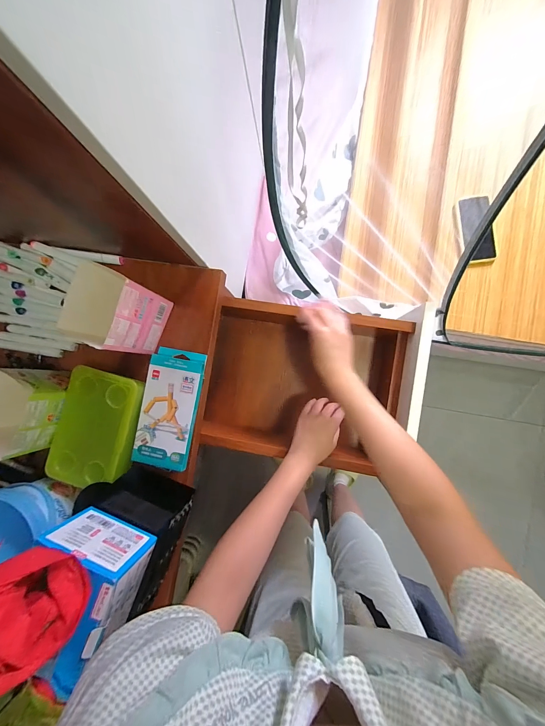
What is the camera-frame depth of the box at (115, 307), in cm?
41.3
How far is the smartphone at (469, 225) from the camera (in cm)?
70.7
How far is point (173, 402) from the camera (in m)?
0.43
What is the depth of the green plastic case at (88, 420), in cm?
41.6
